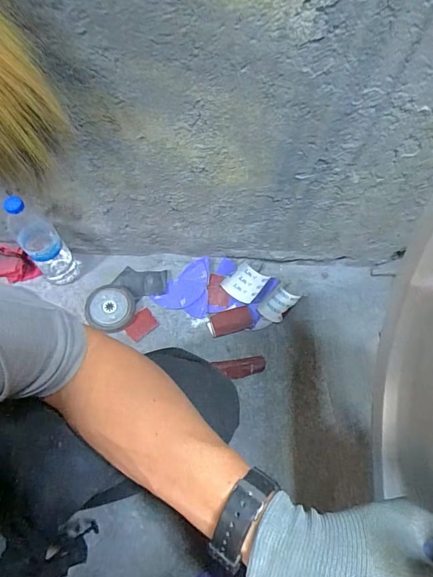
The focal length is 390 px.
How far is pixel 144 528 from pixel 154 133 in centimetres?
69.7

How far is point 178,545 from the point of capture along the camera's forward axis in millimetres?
705

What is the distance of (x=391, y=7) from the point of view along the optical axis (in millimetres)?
434

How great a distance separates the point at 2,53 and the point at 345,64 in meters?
0.41

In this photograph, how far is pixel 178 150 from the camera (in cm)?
63.4

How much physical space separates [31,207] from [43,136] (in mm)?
283

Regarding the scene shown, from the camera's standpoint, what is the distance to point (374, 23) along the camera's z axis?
17.74 inches

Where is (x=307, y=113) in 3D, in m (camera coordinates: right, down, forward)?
(0.132, -0.255, 0.562)

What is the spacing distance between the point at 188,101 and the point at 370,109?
0.863ft

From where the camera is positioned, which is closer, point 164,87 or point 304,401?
point 164,87

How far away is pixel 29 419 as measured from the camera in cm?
36.9

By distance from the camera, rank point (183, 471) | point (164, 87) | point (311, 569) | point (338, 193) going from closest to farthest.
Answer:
point (311, 569)
point (183, 471)
point (164, 87)
point (338, 193)

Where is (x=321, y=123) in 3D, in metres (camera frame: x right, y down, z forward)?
(0.157, -0.248, 0.579)

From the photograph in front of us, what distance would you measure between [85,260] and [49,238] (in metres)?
0.15

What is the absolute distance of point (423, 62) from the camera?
0.49 m

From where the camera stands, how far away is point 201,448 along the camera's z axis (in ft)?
0.97

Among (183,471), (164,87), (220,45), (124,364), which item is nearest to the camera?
(183,471)

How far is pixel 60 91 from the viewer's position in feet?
1.74

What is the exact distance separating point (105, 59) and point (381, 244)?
2.158 feet

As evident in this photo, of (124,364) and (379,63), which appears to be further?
(379,63)

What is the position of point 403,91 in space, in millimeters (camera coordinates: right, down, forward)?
(256, -270, 529)

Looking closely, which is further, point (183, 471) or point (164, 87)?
point (164, 87)

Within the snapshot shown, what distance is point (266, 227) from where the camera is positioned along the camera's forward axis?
817 millimetres
